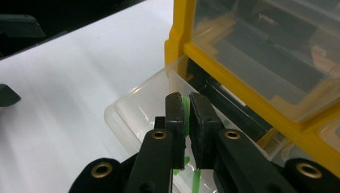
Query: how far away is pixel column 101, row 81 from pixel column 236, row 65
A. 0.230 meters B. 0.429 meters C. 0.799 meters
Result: A
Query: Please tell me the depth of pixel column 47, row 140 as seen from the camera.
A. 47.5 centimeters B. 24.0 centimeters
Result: B
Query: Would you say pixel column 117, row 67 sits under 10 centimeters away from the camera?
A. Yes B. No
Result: B
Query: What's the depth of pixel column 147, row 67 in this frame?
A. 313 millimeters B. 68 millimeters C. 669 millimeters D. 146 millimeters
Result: A
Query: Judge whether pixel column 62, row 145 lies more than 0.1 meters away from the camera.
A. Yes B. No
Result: A
